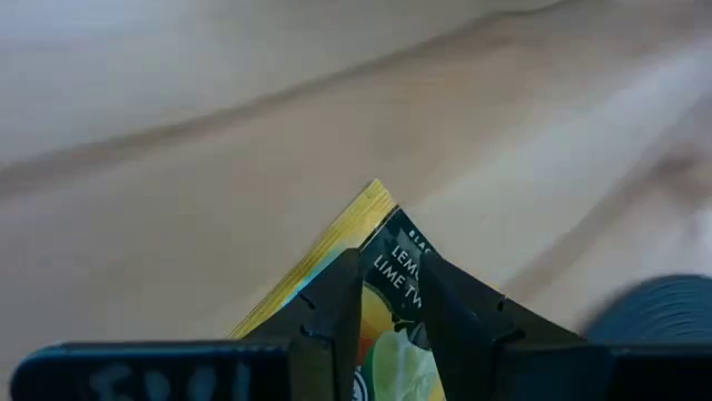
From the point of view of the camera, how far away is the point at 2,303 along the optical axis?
0.225 ft

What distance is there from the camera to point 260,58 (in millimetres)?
95

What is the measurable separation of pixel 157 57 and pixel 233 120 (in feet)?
0.07

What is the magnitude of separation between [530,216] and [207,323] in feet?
0.37

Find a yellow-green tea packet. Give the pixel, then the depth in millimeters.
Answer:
(378, 228), 103 millimeters

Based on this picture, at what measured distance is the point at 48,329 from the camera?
7.1 cm

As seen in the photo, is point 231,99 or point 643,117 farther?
point 643,117

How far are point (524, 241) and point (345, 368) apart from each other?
8.4cm

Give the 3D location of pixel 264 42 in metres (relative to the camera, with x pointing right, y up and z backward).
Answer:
(-0.026, 0.043, -0.097)

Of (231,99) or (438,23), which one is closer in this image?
(231,99)

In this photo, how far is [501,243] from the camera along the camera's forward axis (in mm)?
125

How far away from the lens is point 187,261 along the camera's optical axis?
0.265 ft

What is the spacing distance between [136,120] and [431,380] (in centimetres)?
10.3

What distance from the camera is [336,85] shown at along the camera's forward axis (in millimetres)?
103

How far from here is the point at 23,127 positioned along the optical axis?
0.239 ft

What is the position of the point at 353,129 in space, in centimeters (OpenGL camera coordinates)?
(-0.2, 2.1, -10.3)

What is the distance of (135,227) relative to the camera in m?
0.08
